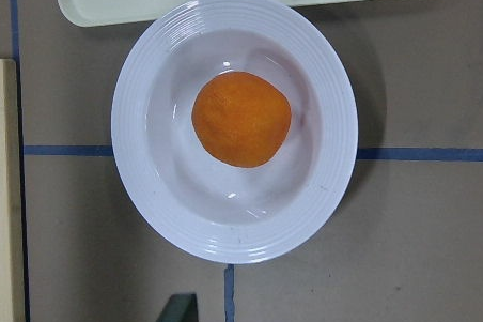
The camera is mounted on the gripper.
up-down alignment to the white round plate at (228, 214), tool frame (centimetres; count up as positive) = -4.5
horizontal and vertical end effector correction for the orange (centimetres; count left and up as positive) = 6.4, 4.7
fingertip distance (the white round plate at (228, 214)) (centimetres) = 28.1
